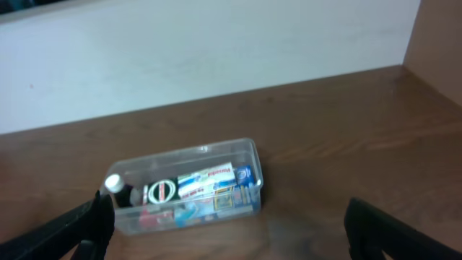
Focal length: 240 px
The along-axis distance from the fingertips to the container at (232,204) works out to 27cm.
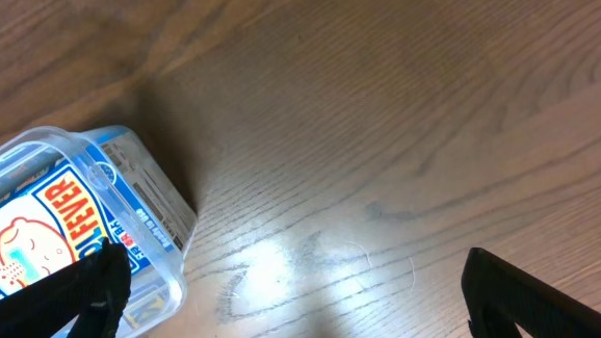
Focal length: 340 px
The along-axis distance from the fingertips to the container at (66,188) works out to 12cm.
